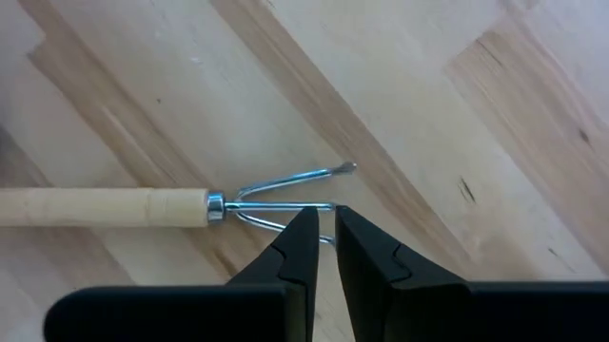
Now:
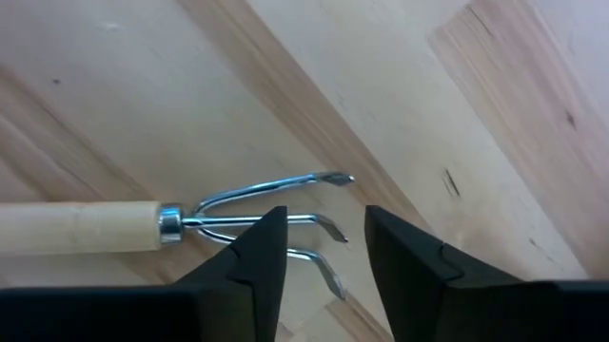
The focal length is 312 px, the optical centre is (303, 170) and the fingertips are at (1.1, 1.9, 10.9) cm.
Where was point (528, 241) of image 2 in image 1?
[547, 250]
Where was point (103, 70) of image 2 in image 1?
[188, 91]
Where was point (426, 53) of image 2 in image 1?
[442, 80]
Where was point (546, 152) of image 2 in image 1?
[560, 166]
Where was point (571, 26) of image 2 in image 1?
[579, 56]
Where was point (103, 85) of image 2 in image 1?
[187, 102]
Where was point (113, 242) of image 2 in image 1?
[175, 219]
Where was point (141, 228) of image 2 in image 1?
[194, 209]
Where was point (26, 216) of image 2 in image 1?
[117, 196]
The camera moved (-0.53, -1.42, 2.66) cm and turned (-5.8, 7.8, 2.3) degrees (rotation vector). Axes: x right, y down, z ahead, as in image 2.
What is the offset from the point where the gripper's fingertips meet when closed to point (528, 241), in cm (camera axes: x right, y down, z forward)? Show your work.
Same point in image 1: (547, 250)
Lens distortion: small
Without the rotation = (547, 250) rotated by (5.8, -7.8, -2.3) degrees = (483, 204)
Parallax in x = 483 - 528 = -45 px
Pixels from centre = 483 - 303 = 180 px
Depth = (focal length × move right - pixels from centre × move ahead) / parallax = (312 × (-0.53) - 180 × 2.66) / (-45) = (-165.36 - 478.8) / (-45) = -644.16 / (-45) = 14.3 cm
Right of the camera ≈ 10.5 cm
Down from the camera ≈ 3.3 cm
Offset = (right, down, depth) - fingertips = (10.5, 3.3, 14.3) - (1.1, 1.9, 10.9) = (9.4, 1.4, 3.4) cm
Would the fingertips close on that exact spot? no
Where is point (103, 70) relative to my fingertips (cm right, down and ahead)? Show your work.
Same point in image 1: (188, 91)
Lens distortion: small, but the shift is too small to rely on once the turn is undone
Depth by eye ≈ 10.6 cm
Right of the camera = (x - centre x) × depth / focal length = (103 - 303) × 10.6 / 312 = -6.8 cm
Down from the camera = (y - centre y) × depth / focal length = (70 - 170) × 10.6 / 312 = -3.4 cm
Offset = (right, down, depth) - fingertips = (-6.8, -3.4, 10.6) - (1.1, 1.9, 10.9) = (-7.9, -5.3, -0.3) cm
Would the fingertips close on that exact spot? no
